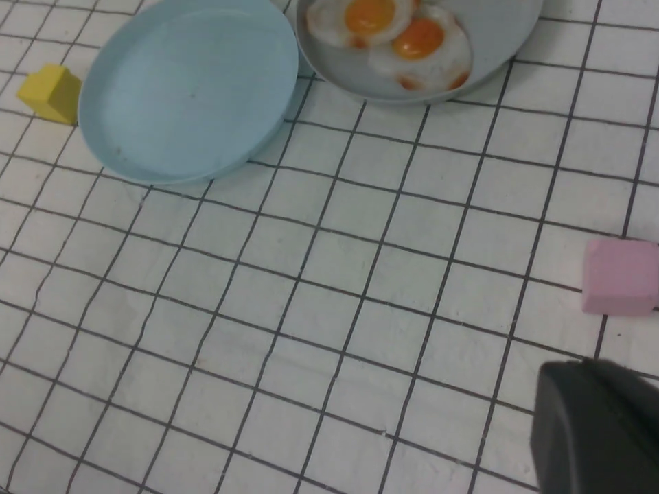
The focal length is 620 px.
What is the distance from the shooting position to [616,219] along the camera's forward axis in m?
0.389

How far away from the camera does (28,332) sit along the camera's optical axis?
46.2cm

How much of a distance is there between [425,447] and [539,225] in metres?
0.158

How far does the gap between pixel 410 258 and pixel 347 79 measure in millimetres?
155

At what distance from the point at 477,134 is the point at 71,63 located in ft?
1.209

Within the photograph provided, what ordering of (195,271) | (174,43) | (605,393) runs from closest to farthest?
(605,393) → (195,271) → (174,43)

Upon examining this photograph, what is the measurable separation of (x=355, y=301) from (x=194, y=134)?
0.639ft

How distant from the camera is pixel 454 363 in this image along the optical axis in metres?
0.379

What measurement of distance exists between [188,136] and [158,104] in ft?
0.151

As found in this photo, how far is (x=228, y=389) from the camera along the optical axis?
40.7cm

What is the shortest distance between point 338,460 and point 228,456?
0.232 ft

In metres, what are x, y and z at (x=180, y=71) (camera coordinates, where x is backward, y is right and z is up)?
(-0.523, -0.124, 0.146)

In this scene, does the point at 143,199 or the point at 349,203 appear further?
the point at 143,199

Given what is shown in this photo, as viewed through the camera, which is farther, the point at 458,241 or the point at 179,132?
the point at 179,132

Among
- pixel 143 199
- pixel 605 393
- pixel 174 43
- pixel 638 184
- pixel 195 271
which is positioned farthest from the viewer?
pixel 174 43

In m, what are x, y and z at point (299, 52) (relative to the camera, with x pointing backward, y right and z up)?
(-0.505, -0.024, 0.157)

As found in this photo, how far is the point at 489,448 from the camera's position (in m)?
0.355

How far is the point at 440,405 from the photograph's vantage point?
1.216ft

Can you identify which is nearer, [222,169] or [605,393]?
[605,393]

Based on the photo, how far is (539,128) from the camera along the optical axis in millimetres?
427

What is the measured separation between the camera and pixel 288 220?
44.6 cm

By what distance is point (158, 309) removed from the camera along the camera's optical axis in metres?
0.443

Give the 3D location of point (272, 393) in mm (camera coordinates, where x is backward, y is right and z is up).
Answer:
(-398, -37, -94)
